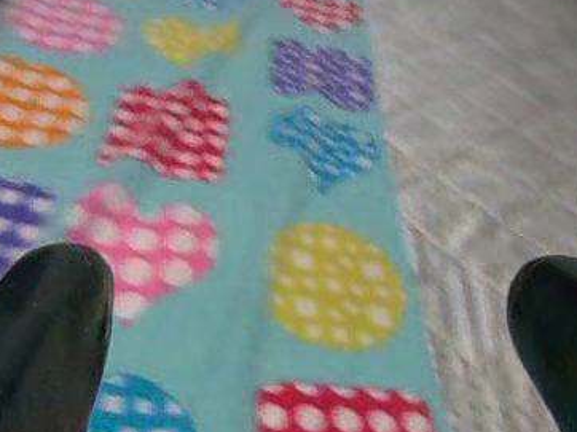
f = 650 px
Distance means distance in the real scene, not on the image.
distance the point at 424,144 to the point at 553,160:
128 mm
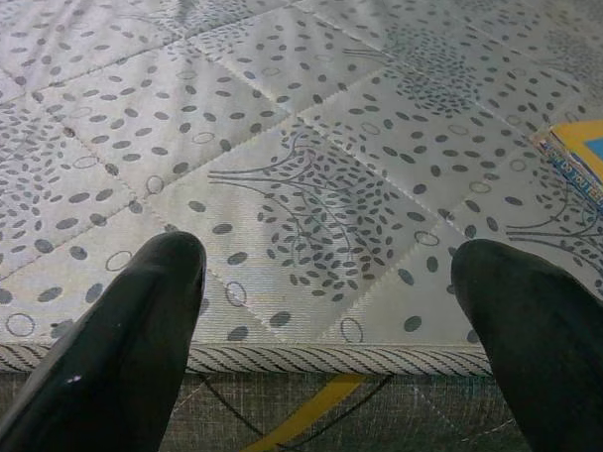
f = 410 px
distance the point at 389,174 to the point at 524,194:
53 mm
